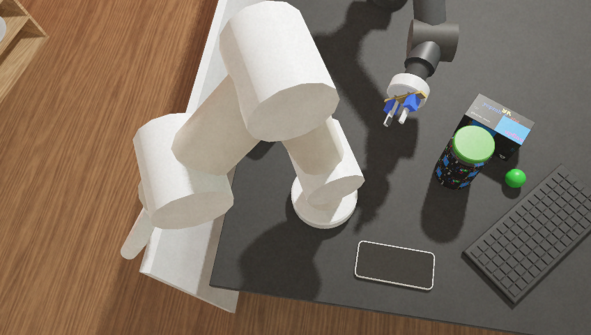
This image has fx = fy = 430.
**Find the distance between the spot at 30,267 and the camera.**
Approx. 158.4 cm.

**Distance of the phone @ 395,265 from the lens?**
Approx. 86.3 cm.

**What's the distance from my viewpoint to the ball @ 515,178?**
Approx. 89.0 cm.

